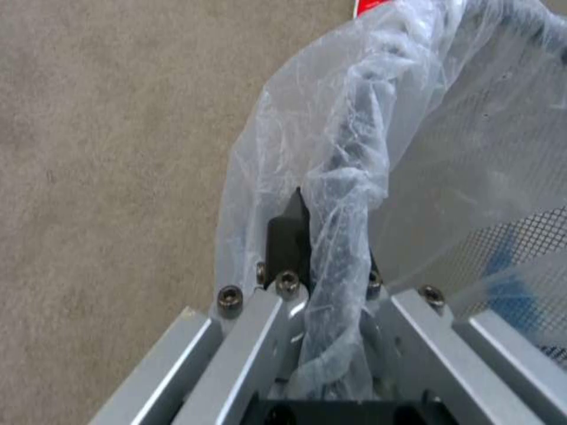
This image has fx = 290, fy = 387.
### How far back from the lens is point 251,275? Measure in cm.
roughly 13 cm

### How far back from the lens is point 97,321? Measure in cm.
roughly 35 cm

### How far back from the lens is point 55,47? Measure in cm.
roughly 47 cm

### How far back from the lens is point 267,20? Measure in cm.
roughly 54 cm

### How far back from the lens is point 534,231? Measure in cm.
roughly 19 cm

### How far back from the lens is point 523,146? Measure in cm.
roughly 18 cm

